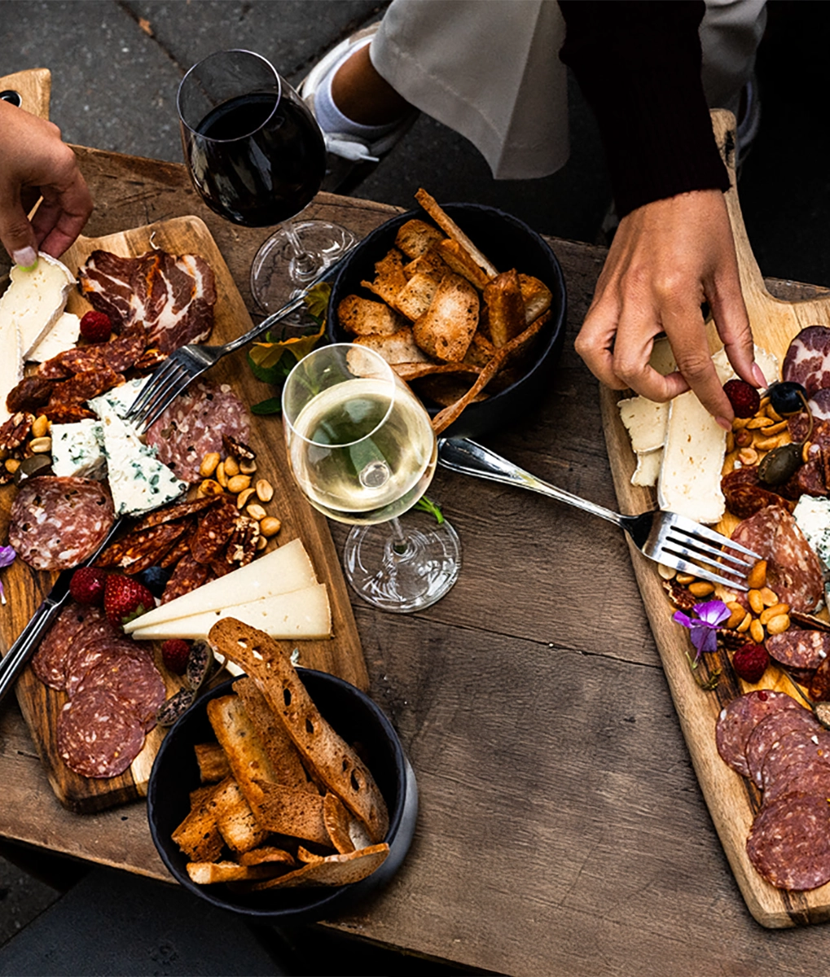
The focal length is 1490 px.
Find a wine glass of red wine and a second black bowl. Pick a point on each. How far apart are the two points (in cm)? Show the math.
Wine glass of red wine: at (259, 166), depth ≈ 88.3 cm
Second black bowl: at (503, 256), depth ≈ 96.7 cm
Gap across the image ≈ 15.5 cm
Depth gap = 96.7 - 88.3 = 8.4 cm
Total distance = √(gap across the image² + depth gap²) = √(15.5² + 8.4²) = 17.6 cm
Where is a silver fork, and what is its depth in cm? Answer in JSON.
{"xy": [640, 528], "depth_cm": 91.1}
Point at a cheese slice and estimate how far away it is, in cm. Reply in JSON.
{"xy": [255, 614], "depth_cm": 92.0}
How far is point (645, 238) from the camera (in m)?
0.877
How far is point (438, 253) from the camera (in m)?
0.940
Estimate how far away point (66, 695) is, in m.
0.925
